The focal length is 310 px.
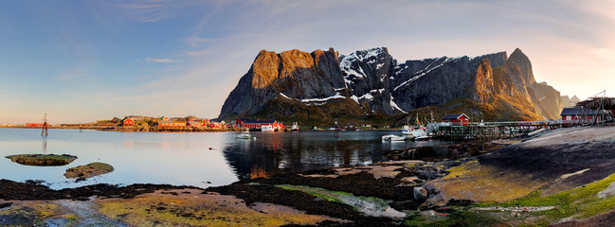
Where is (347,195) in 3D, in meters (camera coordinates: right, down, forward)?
(3.37, 6.95, 25.89)

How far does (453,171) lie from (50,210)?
33754mm

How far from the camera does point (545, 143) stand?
109 ft

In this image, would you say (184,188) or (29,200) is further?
(184,188)

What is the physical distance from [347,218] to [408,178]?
16.9 m

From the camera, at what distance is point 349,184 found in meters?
30.2

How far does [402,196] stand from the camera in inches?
966

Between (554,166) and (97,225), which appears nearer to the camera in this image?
(97,225)

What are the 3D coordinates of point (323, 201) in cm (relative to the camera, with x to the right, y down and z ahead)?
(121, 666, 2297)

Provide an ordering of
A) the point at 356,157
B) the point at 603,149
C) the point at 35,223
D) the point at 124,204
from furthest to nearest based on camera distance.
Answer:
the point at 356,157
the point at 603,149
the point at 124,204
the point at 35,223

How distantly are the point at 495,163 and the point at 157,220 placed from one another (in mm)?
29774

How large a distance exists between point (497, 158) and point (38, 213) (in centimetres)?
3796

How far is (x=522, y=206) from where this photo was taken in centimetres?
1570

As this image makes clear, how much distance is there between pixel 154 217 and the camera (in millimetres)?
17281

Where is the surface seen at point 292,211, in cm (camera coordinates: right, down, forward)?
(-99, 637, 1984)

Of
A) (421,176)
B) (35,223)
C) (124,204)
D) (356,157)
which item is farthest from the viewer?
(356,157)

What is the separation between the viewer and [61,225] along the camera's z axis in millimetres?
15219

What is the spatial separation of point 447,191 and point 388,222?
796 cm

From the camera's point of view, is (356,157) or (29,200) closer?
(29,200)

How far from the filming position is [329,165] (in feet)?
166

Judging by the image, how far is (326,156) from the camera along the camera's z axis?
63.7m

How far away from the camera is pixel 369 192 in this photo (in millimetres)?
26219

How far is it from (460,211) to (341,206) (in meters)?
7.72
